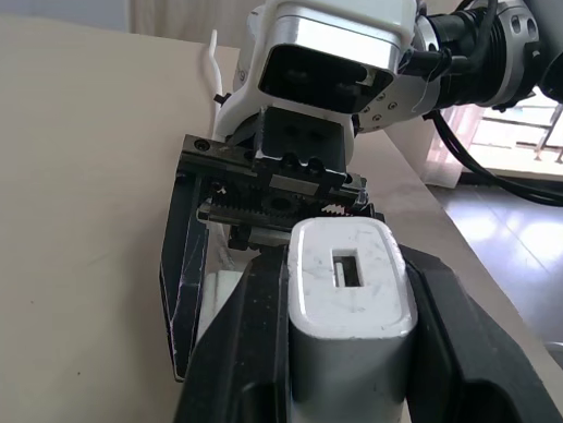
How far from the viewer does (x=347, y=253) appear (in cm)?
8.7

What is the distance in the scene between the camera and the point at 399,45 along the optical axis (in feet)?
0.42

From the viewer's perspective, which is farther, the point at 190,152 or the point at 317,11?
the point at 190,152

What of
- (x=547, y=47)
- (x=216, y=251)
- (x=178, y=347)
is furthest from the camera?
(x=547, y=47)

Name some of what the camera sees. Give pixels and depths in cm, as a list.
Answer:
- smooth glossy white plastic charger (351, 311): 7.2 cm

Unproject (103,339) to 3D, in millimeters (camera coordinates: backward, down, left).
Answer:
(-171, 51, 71)

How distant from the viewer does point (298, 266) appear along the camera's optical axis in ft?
0.27

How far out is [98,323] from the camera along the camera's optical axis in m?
0.18

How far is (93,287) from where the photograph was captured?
194mm

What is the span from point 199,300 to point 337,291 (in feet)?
0.24

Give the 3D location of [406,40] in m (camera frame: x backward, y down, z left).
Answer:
(-0.129, -0.051, -0.038)

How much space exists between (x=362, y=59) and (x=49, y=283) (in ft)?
0.53

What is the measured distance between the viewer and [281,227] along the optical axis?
179mm

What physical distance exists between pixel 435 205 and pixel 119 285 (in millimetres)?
220

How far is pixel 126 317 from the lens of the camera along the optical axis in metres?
0.18

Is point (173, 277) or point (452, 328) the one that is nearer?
point (452, 328)

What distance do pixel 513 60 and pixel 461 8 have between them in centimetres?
4.9

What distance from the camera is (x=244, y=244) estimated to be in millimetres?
185
